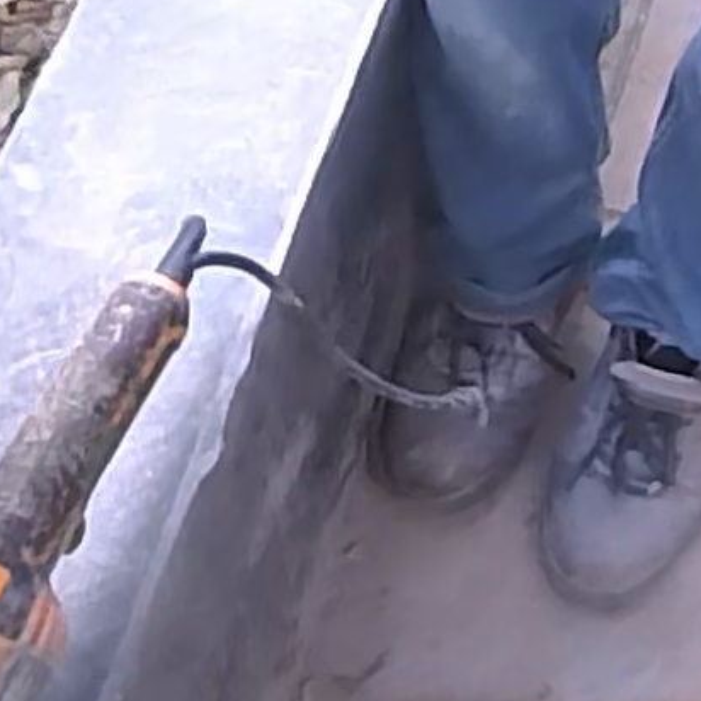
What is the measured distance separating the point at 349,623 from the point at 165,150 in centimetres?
39.5

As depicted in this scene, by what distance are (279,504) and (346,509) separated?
213 millimetres

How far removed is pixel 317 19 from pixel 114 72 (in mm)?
105

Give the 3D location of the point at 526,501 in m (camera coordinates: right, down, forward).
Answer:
(0.132, 0.113, 0.907)

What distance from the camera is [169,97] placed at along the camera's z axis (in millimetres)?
622

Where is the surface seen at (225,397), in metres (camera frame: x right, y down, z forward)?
(-0.054, 0.021, 0.539)

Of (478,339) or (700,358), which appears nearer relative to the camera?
(700,358)

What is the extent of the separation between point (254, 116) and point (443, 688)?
1.382 feet

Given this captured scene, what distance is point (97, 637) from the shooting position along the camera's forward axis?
0.490 m

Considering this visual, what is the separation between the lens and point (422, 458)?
0.875 m

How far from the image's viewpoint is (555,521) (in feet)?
2.811

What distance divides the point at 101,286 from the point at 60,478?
0.165 m

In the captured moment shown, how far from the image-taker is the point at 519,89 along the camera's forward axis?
67.5cm

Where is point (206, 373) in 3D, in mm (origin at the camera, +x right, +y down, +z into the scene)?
(-63, 11, 544)

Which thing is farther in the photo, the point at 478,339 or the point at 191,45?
the point at 478,339

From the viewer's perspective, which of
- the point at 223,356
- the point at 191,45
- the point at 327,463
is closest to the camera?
the point at 223,356

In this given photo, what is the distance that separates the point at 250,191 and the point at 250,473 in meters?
0.135

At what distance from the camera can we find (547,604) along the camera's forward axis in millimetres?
867

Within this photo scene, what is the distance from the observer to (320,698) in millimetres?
838

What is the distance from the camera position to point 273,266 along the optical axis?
0.566m

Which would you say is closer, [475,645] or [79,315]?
[79,315]

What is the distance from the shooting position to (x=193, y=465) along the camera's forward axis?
20.58 inches

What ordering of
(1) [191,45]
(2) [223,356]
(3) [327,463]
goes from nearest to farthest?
(2) [223,356]
(1) [191,45]
(3) [327,463]
